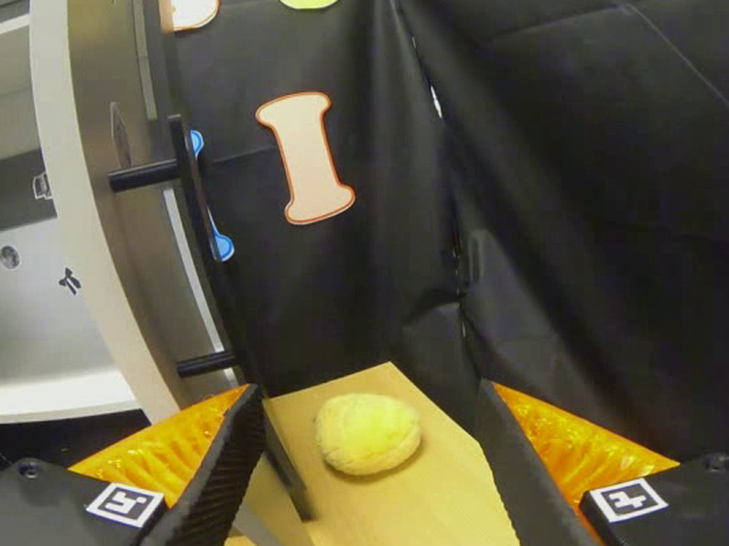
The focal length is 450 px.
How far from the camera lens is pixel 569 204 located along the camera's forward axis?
73.8cm

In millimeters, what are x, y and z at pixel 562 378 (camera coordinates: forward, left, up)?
(914, -449, -290)

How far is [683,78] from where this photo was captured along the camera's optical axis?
410 millimetres

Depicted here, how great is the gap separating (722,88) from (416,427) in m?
0.725

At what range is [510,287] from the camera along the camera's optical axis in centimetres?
99.2

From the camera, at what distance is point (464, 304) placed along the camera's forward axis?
1079 mm

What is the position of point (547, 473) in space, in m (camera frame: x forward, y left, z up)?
(0.092, -0.044, -0.058)

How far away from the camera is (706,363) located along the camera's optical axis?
1.866 feet

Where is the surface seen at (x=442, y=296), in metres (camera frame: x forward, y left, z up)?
(1.084, -0.195, -0.071)

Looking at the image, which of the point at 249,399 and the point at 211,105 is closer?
the point at 249,399

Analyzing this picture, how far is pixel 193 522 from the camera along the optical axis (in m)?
0.078

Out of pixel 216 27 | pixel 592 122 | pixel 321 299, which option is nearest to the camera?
pixel 592 122

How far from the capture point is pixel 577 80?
22.64 inches

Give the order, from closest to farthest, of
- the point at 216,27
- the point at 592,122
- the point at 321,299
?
the point at 592,122 < the point at 216,27 < the point at 321,299

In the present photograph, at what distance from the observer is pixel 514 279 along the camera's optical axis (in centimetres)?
98.6

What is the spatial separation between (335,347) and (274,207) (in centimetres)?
41.2

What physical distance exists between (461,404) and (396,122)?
2.790ft

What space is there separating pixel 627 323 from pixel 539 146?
418mm

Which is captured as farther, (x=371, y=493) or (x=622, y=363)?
(x=622, y=363)

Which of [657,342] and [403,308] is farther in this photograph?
[403,308]

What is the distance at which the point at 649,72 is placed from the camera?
0.452 metres

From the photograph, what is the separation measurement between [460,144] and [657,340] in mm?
641

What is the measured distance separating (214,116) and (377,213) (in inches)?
17.86
